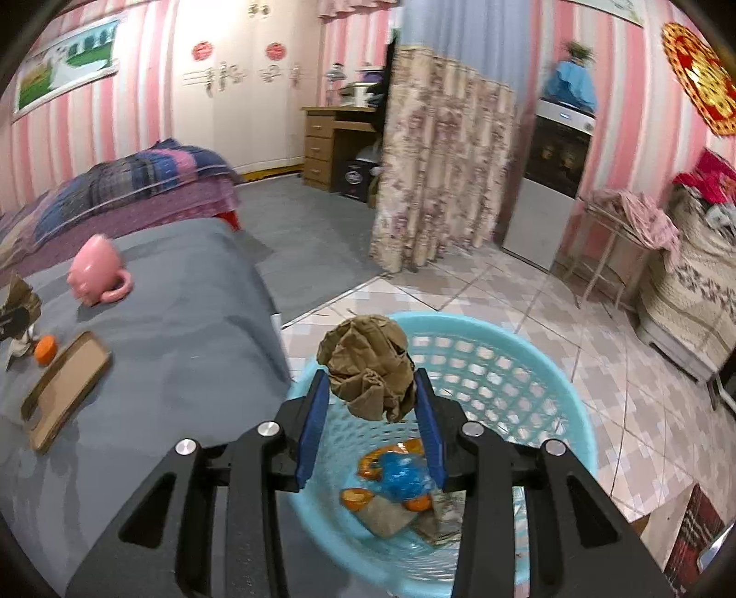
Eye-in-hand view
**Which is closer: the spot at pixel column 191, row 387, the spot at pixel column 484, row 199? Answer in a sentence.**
Out of the spot at pixel column 191, row 387 and the spot at pixel column 484, row 199, closest to the camera is the spot at pixel column 191, row 387.

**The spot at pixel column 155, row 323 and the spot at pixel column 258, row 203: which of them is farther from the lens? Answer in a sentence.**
Depth comparison of the spot at pixel column 155, row 323 and the spot at pixel column 258, row 203: the farther is the spot at pixel column 258, row 203.

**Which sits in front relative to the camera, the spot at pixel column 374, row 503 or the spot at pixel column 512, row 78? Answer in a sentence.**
Between the spot at pixel column 374, row 503 and the spot at pixel column 512, row 78, the lens is nearest to the spot at pixel column 374, row 503.

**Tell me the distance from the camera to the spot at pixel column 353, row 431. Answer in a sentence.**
In this image, the depth of the spot at pixel column 353, row 431 is roughly 311 mm.

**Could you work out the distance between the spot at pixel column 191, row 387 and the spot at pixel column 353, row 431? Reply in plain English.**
Straight-line distance, the spot at pixel column 191, row 387 to the spot at pixel column 353, row 431: 194 mm.

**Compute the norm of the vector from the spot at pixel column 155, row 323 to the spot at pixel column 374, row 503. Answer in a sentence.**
Measured point to point, the spot at pixel column 155, row 323 and the spot at pixel column 374, row 503 are 326 mm apart.

